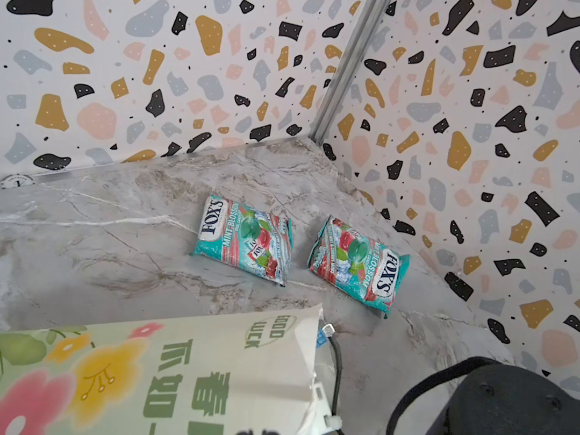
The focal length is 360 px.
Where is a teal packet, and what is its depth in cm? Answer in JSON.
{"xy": [350, 258], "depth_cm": 56.3}
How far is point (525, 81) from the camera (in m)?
0.56
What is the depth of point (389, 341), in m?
0.54
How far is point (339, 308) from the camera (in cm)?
54.5
